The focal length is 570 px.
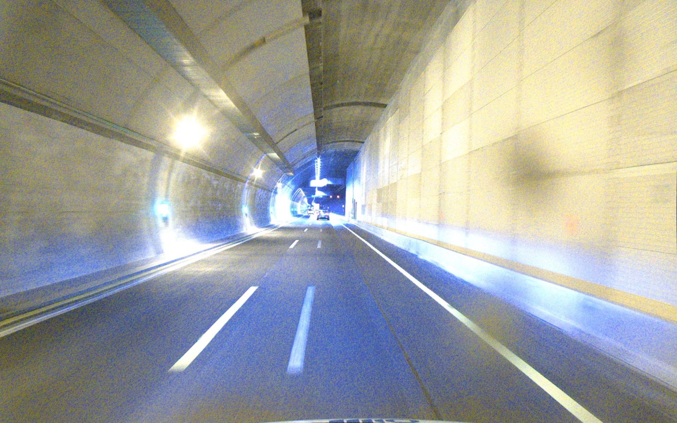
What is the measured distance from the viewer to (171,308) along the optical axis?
29.1ft

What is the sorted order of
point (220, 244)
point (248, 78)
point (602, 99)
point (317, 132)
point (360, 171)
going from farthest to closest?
point (360, 171) → point (317, 132) → point (220, 244) → point (248, 78) → point (602, 99)

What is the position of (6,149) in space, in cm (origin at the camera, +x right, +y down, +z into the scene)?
(-565, -93, 954)

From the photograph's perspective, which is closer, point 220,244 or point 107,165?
point 107,165

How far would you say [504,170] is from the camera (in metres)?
12.9

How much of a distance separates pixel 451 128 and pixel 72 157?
37.5 feet

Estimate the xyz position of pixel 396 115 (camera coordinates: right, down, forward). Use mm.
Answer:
(3094, -5198, 33383)

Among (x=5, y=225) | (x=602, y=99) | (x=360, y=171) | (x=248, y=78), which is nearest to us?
(x=602, y=99)

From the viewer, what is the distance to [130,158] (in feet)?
50.4

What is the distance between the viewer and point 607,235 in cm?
808

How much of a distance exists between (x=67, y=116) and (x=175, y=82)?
4.54 m

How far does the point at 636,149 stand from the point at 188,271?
10.5 metres

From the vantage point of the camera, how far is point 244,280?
12.5 m

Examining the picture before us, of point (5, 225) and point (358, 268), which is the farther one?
point (358, 268)

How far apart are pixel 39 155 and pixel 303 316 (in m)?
6.11

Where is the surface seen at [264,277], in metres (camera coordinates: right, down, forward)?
(-1.81, 1.51, 12.99)

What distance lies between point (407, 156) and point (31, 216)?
20.1 m

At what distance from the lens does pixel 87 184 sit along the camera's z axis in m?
13.0

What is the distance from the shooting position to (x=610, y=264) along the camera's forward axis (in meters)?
7.97

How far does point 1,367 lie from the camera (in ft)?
18.1

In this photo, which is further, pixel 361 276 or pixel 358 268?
pixel 358 268

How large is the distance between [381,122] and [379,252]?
22827 mm

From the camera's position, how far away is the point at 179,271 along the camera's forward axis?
46.2 ft
